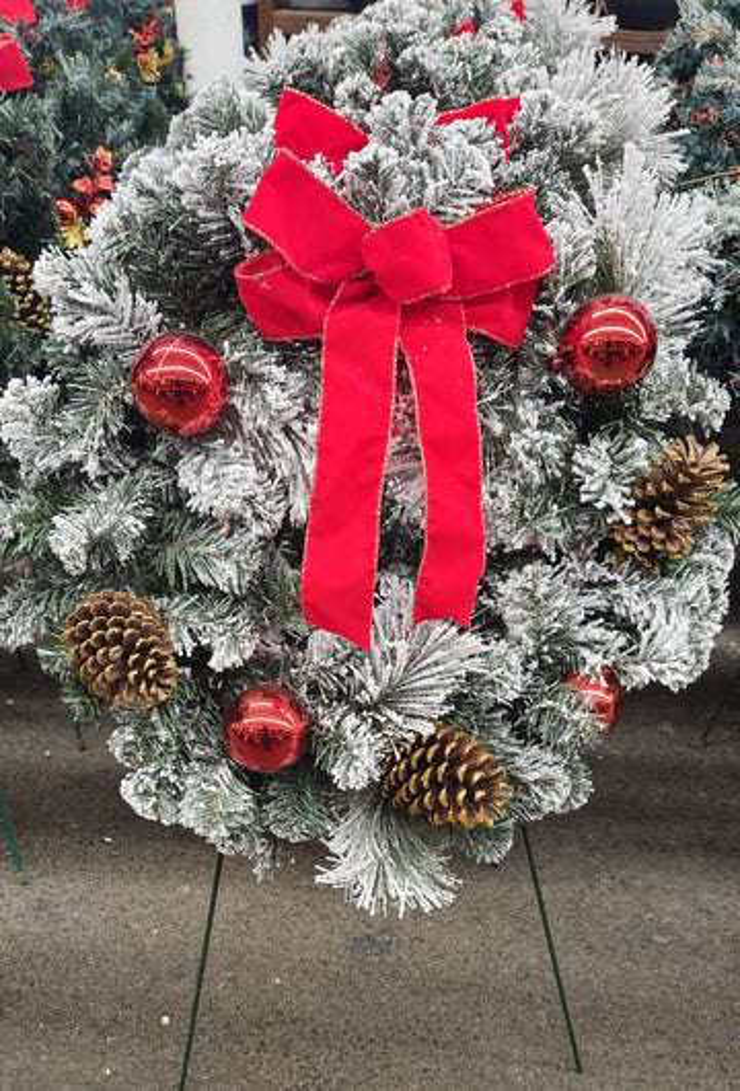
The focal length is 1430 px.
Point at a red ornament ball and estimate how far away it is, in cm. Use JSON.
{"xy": [179, 383], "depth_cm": 110.9}
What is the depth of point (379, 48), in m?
1.28
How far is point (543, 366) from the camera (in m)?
1.16
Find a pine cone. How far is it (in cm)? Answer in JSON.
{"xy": [671, 504], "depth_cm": 119.8}
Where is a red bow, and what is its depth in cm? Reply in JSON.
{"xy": [360, 366], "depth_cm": 110.6}
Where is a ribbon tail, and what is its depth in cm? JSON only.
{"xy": [350, 463], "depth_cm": 109.9}
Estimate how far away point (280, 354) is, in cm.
116.2
